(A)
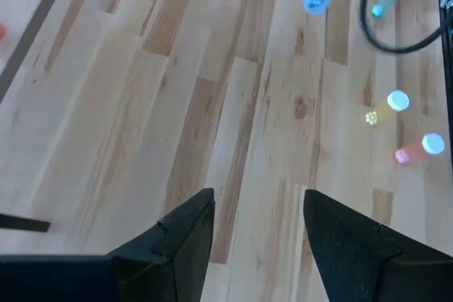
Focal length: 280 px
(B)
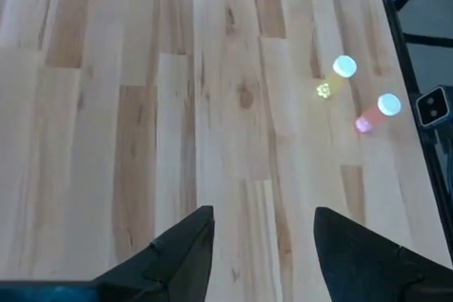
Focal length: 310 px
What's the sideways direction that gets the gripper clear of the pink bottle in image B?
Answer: Left.
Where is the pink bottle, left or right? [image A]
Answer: Right.
